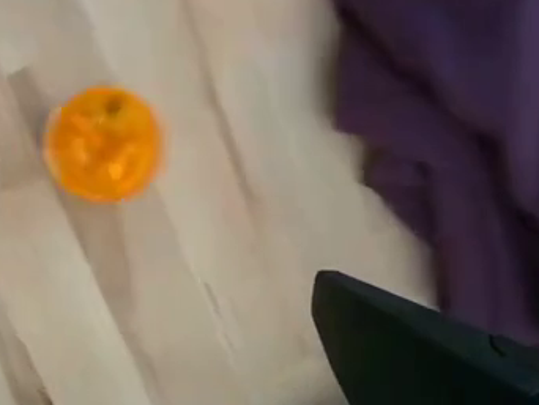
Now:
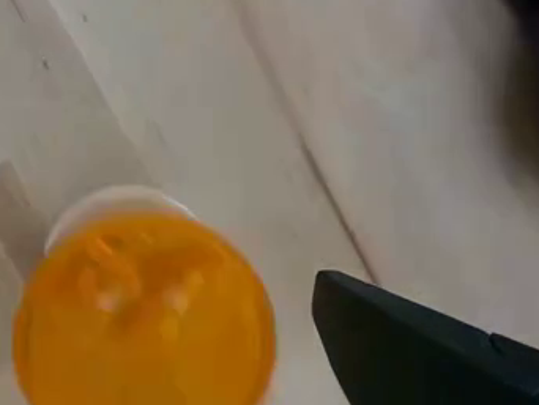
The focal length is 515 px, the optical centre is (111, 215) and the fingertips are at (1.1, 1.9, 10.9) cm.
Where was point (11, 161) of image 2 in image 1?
[33, 66]
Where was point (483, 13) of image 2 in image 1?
[317, 15]
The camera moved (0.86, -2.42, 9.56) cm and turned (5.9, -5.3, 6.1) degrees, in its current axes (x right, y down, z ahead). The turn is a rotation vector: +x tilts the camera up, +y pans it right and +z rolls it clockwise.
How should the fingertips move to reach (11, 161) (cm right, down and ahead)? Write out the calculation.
In image 1: (33, 66)
Lens distortion: small
With the camera's turn undone = (33, 66) rotated by (-5.9, 5.3, -6.1) degrees = (70, 129)
Disparity in x = 70 - 11 = 59 px
Pixels from centre = 70 - 111 = -41 px
Depth = (focal length · move right - pixels from centre · move ahead) / disparity = (515 · 0.86 - (-41) · 9.56) / 59 = (442.9 - (-391.96)) / 59 = 834.86 / 59 = 14.2 cm
Right of the camera = (x - centre x) · depth / focal length = (11 - 111) · 14.2 / 515 = -2.8 cm
Down from the camera = (y - centre y) · depth / focal length = (161 - 215) · 14.2 / 515 = -1.5 cm
Offset = (right, down, depth) - fingertips = (-2.8, -1.5, 14.2) - (1.1, 1.9, 10.9) = (-3.9, -3.4, 3.3) cm
Would the fingertips close on that exact spot? no
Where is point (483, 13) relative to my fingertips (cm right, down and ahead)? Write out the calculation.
In image 1: (317, 15)
Lens distortion: small
With the camera's turn undone = (317, 15) rotated by (-5.9, 5.3, -6.1) degrees = (346, 44)
Disparity in x = 346 - 483 = -137 px
Pixels from centre = 346 - 111 = 235 px
Depth = (focal length · move right - pixels from centre · move ahead) / disparity = (515 · 0.86 - 235 · 9.56) / (-137) = (442.9 - 2246.6) / (-137) = -1803.7 / (-137) = 13.2 cm
Right of the camera ≈ 9.7 cm
Down from the camera ≈ -5.3 cm
Offset = (right, down, depth) - fingertips = (9.7, -5.3, 13.2) - (1.1, 1.9, 10.9) = (8.6, -7.2, 2.3) cm
Would the fingertips close on that exact spot? no
